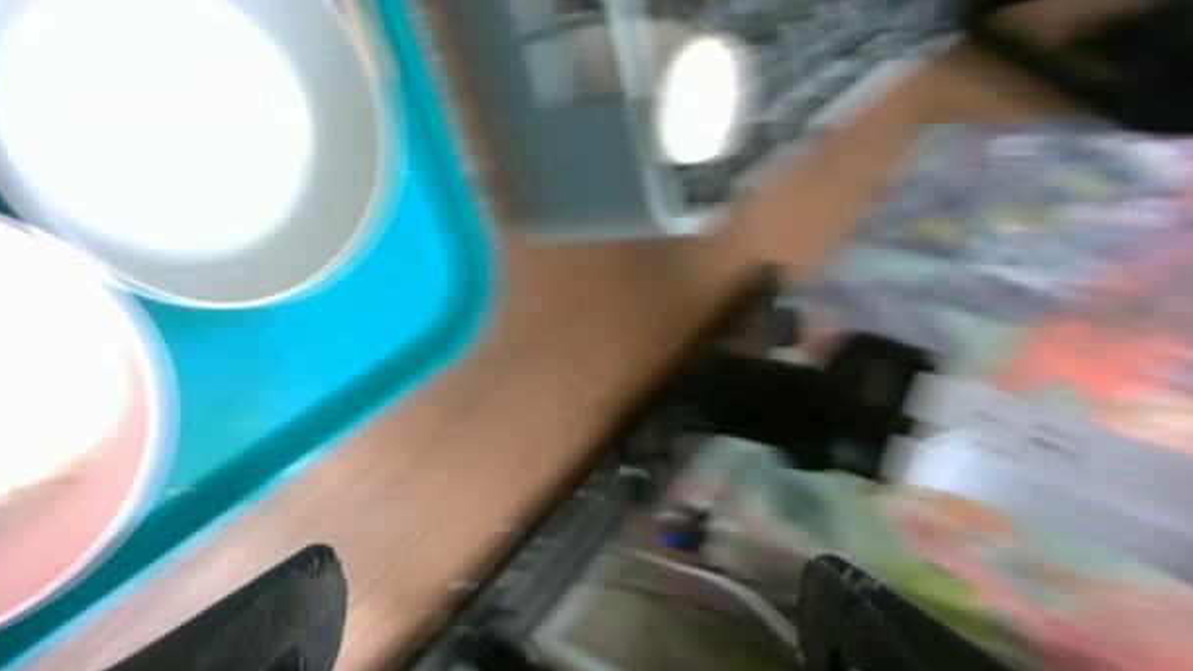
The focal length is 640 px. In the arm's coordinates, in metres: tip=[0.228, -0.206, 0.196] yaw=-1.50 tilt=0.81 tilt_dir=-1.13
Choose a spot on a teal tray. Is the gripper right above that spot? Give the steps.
Teal tray: pixel (295, 367)
Where the gripper would land: (187, 362)
Offset right in the image: about 0.041 m
Offset up in the image: about -0.008 m
Image right, in the arm's axes = (cos(yaw), sin(yaw)) = (cos(-1.50), sin(-1.50)) = (0.071, -0.997)
Image up, in the arm's axes = (-sin(yaw), cos(yaw)) = (0.997, 0.071)
Move = offset right * image right + offset up * image up = 0.041 * (0.071, -0.997) + (-0.008) * (0.997, 0.071) = (-0.005, -0.041) m
New position = tip + move = (0.228, -0.206) + (-0.005, -0.041) = (0.223, -0.247) m
Distance to move = sqrt((-0.005)^2 + (-0.041)^2) = 0.041 m
Lined up (within 0.02 m)? 0.041 >= 0.02, so no
